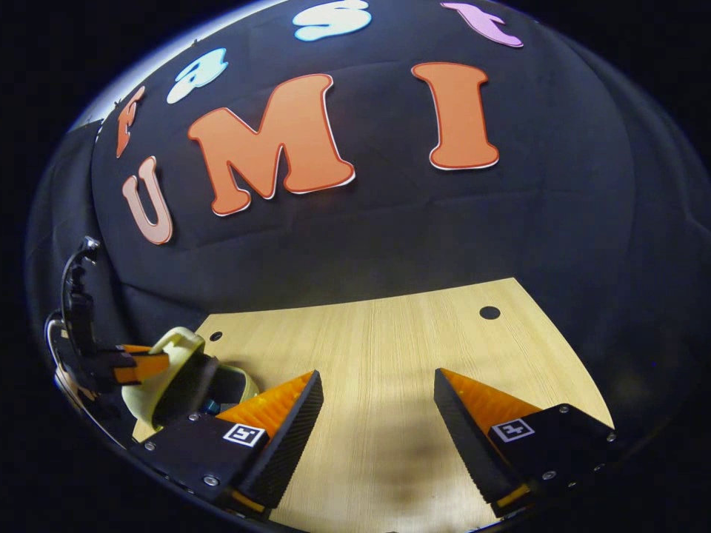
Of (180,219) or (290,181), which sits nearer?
(290,181)

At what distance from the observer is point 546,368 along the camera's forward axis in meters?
0.31

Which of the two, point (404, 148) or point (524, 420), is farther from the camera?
point (404, 148)

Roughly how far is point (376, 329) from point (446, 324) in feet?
0.55

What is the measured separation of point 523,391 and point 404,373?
24.6 cm

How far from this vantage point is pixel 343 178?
17.61 inches

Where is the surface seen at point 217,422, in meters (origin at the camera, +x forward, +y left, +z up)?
(0.068, 0.062, -0.075)

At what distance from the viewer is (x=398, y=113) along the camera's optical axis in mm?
357

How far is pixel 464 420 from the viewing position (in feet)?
0.25

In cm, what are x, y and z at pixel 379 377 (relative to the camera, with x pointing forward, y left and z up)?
(42.6, -4.5, -25.3)

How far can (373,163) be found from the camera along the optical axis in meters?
0.43

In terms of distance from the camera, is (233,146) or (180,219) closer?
(233,146)

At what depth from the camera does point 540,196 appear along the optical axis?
42.3 cm

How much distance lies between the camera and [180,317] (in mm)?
694

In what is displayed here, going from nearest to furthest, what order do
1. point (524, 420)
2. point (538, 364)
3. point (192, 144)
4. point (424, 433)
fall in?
point (524, 420) < point (424, 433) < point (538, 364) < point (192, 144)

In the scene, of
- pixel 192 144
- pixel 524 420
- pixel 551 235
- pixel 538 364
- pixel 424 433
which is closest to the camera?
pixel 524 420

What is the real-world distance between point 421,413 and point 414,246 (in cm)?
40.6

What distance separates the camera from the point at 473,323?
0.49 metres

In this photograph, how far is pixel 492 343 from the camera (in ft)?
1.37

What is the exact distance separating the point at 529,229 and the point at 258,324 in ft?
2.72

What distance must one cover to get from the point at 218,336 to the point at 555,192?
42.94 inches

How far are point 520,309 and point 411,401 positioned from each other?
0.36 metres

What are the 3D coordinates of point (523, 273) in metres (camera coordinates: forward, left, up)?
(0.563, -0.484, -0.020)
